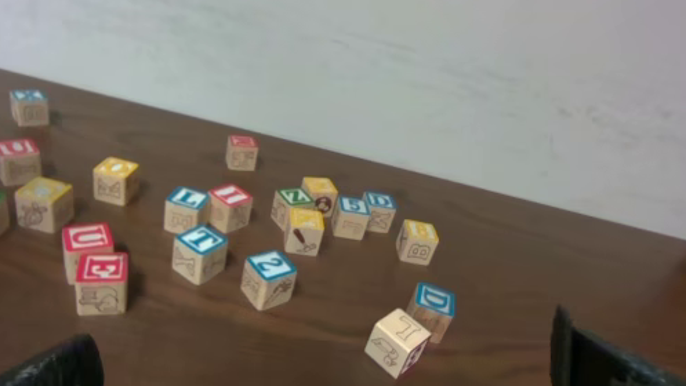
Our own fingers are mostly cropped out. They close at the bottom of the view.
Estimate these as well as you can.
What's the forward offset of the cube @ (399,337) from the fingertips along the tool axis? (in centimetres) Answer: Something like 17.3 cm.
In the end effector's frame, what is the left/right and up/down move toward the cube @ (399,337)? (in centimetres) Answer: The gripper should go 5.1 cm right and 13.5 cm down.
